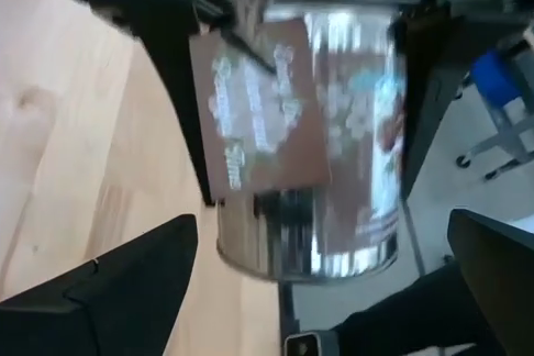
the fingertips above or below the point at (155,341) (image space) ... Above.
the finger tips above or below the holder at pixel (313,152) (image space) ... Below.
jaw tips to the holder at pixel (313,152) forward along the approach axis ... 0.009 m.
